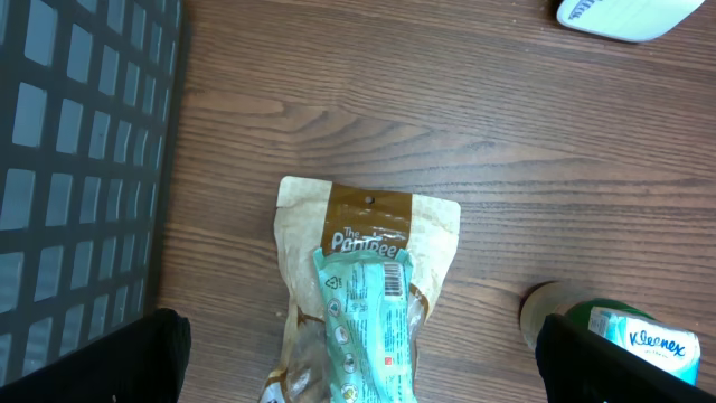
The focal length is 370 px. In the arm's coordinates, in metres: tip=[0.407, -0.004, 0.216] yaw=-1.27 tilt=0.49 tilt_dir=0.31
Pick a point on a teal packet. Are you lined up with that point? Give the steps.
Teal packet: pixel (364, 279)
Where the gripper would land: (359, 255)
Error right in the picture ≈ 0.003 m
Error up in the picture ≈ -0.016 m
Picture right, in the arm's axes = (cos(yaw), sin(yaw)) = (cos(-1.27), sin(-1.27)) = (0.296, -0.955)
Picture up, in the arm's axes = (-sin(yaw), cos(yaw)) = (0.955, 0.296)
Move = error right · picture right + error up · picture up = 0.003 · (0.296, -0.955) + (-0.016) · (0.955, 0.296) = (-0.014, -0.008) m
New position = tip + move = (0.407, -0.004) + (-0.014, -0.008) = (0.393, -0.012) m
Distance to move = √((-0.014)² + (-0.008)²) = 0.016 m
Lined up (within 0.02 m)? 0.016 < 0.02, so yes
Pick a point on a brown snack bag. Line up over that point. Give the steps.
Brown snack bag: pixel (339, 218)
Where the gripper would land: (359, 255)
Error right in the picture ≈ -0.016 m
Error up in the picture ≈ 0.028 m
Picture right, in the arm's axes = (cos(yaw), sin(yaw)) = (cos(-1.27), sin(-1.27)) = (0.296, -0.955)
Picture up, in the arm's axes = (-sin(yaw), cos(yaw)) = (0.955, 0.296)
Move = error right · picture right + error up · picture up = -0.016 · (0.296, -0.955) + 0.028 · (0.955, 0.296) = (0.022, 0.024) m
New position = tip + move = (0.407, -0.004) + (0.022, 0.024) = (0.429, 0.020) m
Distance to move = √(0.022² + 0.024²) = 0.033 m
Lined up already (within 0.02 m)? 0.033 ≥ 0.02, so no
